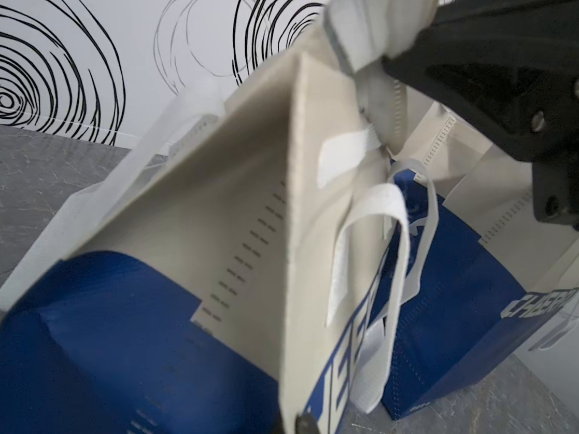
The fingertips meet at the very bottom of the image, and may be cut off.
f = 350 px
> Gripper needs to face the white closure strip at pixel column 344, row 149. What's the shift across and up/down? Roughly is fine.
2 cm right and 6 cm up
